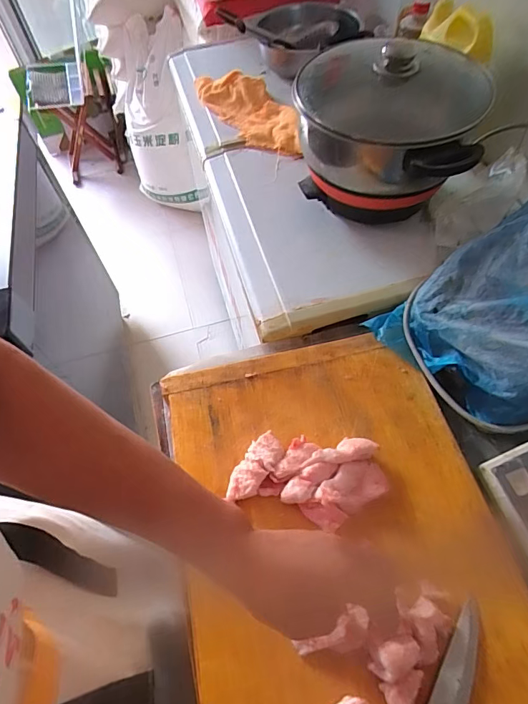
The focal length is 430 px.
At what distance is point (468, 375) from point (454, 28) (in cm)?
59.7

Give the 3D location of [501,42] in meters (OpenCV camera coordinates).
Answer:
(0.394, -0.515, 0.719)

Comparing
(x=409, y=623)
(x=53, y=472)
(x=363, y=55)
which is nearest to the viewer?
(x=53, y=472)

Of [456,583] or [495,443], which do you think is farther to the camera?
[495,443]

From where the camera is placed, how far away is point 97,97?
2173mm

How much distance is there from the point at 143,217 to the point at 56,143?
0.720 metres

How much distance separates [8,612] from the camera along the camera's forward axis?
258 millimetres

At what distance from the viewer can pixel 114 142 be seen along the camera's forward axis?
2.279 m

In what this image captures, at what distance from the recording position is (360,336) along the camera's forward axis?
0.639m

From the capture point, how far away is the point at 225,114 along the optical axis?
1006mm

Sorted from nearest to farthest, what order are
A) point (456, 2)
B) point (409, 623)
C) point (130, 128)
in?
1. point (409, 623)
2. point (456, 2)
3. point (130, 128)

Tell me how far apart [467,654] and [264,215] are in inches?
27.57

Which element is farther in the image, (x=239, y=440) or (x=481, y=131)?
(x=481, y=131)

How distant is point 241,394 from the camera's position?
1.968 ft

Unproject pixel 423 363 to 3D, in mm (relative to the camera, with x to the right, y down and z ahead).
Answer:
(224, 17, 604)

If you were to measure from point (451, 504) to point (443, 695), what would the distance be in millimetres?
183

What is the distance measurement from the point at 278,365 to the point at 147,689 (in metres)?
0.394

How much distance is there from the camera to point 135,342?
1.746m

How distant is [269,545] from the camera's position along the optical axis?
0.367 metres

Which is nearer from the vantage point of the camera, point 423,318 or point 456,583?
point 456,583

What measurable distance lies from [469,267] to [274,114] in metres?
0.622

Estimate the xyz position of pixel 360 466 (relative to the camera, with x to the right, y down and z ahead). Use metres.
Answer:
(0.116, 0.138, 0.522)

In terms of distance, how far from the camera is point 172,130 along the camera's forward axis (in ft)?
6.140
